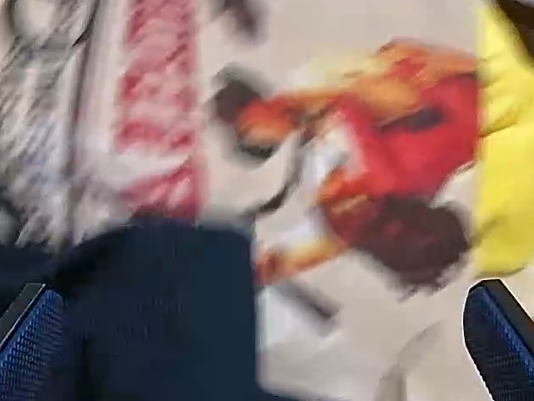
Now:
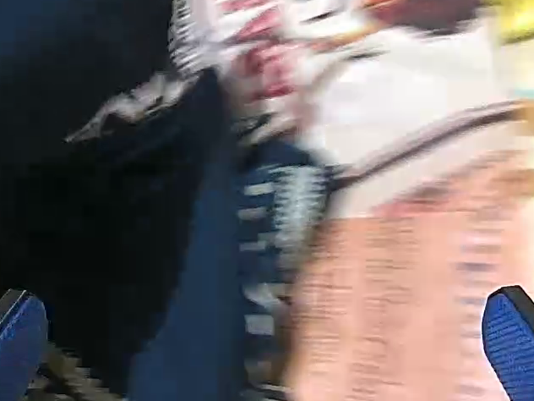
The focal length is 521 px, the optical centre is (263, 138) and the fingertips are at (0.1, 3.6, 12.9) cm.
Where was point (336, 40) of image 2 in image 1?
[281, 258]
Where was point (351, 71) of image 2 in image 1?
[296, 332]
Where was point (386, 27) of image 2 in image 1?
[345, 249]
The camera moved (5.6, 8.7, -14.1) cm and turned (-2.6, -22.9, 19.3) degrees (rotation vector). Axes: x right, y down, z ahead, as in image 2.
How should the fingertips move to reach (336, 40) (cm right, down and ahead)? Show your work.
Same point in image 1: (281, 258)
Lens distortion: small
Corrected for the turn = (281, 258) rotated by (2.6, 22.9, -19.3) degrees = (540, 194)
Disparity in x = 540 − 336 = 204 px
Pixels from centre = 540 − 263 = 277 px
Depth = (focal length × move right − pixels from centre × move ahead) / disparity = (521 × 5.6 − 277 × (-14.1)) / 204 = (2917.6 − (-3905.7)) / 204 = 6823.3 / 204 = 33.4 cm
Right of the camera = (x − centre x) × depth / focal length = (336 − 263) × 33.4 / 521 = 4.7 cm
Down from the camera = (y − centre y) × depth / focal length = (40 − 138) × 33.4 / 521 = -6.3 cm
Offset = (right, down, depth) − fingertips = (4.7, -6.3, 33.4) − (0.1, 3.6, 12.9) = (4.6, -9.9, 20.5) cm
Between the fingers? no
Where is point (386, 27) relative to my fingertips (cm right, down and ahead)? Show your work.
Same point in image 1: (345, 249)
Lens distortion: small
Corrected for the turn = (345, 249) rotated by (2.6, 22.9, -19.3) degrees = (617, 164)
Disparity in x = 617 − 386 = 231 px
Pixels from centre = 617 − 263 = 354 px
Depth = (focal length × move right − pixels from centre × move ahead) / disparity = (521 × 5.6 − 354 × (-14.1)) / 231 = (2917.6 − (-4991.4)) / 231 = 7909 / 231 = 34.2 cm
Right of the camera ≈ 8.4 cm
Down from the camera ≈ -7.5 cm
Offset = (right, down, depth) − fingertips = (8.4, -7.5, 34.2) − (0.1, 3.6, 12.9) = (8.3, -11.1, 21.3) cm
Between the fingers? no
